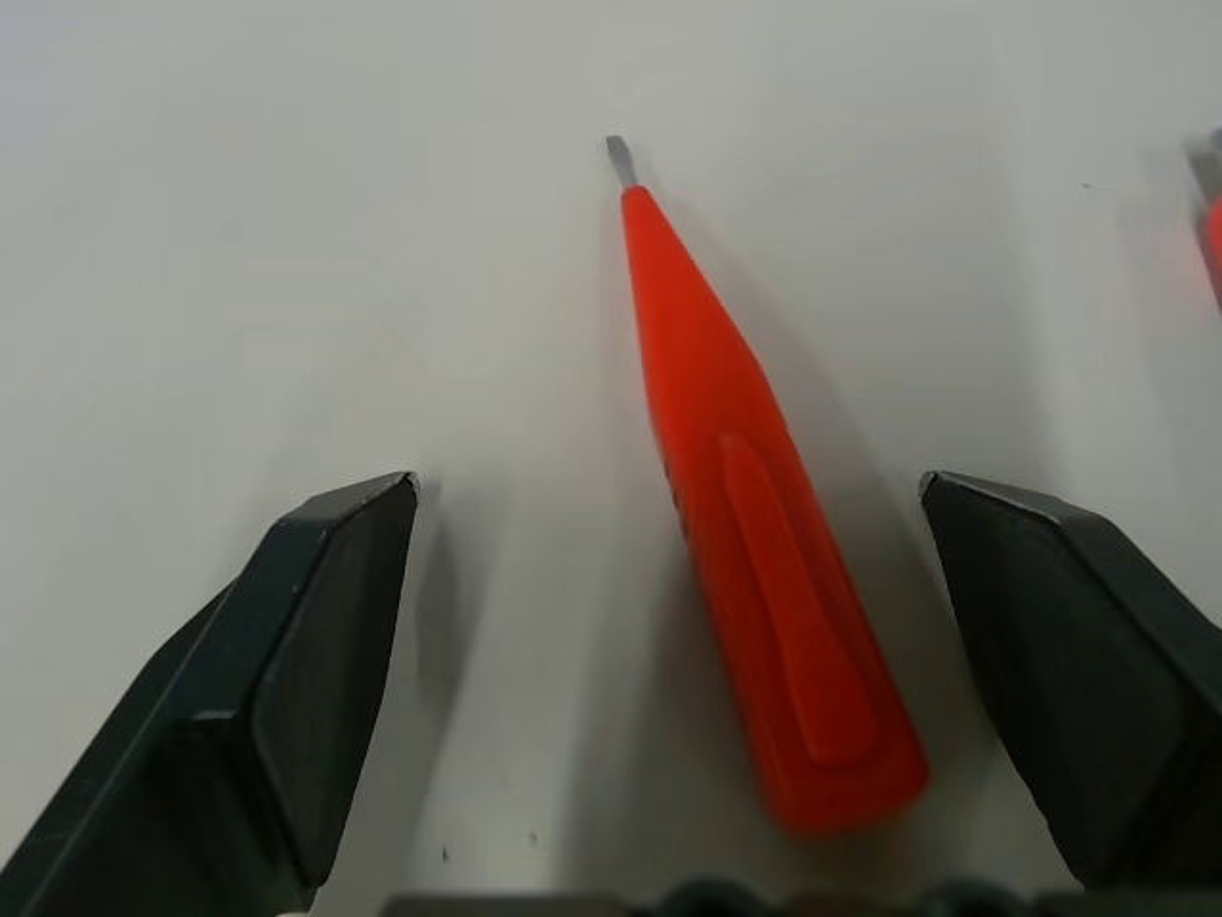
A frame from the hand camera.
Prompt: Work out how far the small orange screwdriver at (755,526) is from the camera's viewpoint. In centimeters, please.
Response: Somewhere near 8.7 cm.

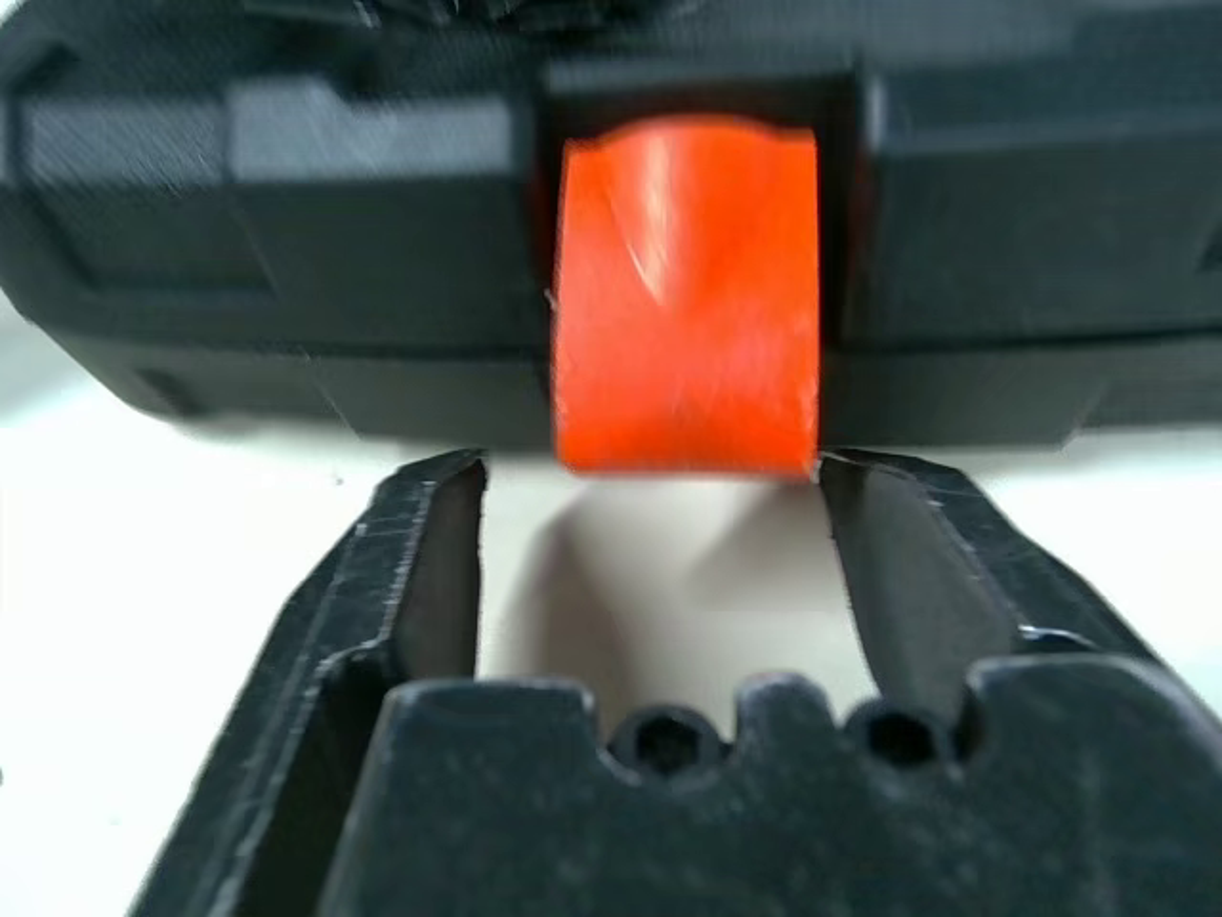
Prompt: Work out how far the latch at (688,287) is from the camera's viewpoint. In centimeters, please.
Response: Somewhere near 7.7 cm.

